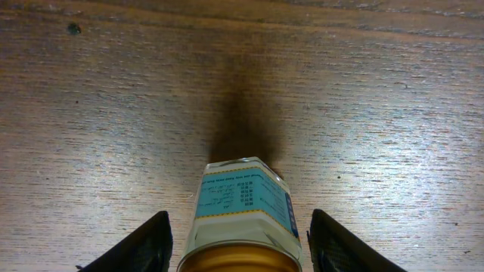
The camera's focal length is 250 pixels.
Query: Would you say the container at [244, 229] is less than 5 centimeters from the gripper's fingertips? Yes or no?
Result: Yes
